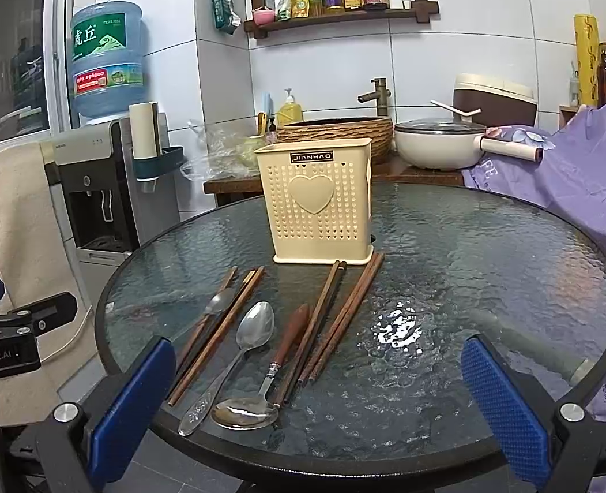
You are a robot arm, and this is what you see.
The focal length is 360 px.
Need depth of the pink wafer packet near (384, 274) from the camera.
I can't tell, because I don't see any pink wafer packet.
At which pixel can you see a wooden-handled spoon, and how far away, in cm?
(282, 353), 29.3 cm
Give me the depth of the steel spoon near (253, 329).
31.9 cm
